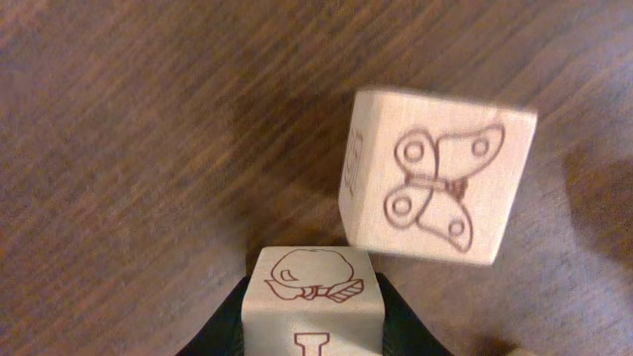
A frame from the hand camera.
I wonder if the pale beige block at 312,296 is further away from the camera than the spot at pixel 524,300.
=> No
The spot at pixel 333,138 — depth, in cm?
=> 9.0 centimeters
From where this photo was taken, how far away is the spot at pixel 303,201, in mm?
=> 94 millimeters
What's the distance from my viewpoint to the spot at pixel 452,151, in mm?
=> 58 millimeters
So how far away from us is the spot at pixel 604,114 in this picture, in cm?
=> 8.9 centimeters
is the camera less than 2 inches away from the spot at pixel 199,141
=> No
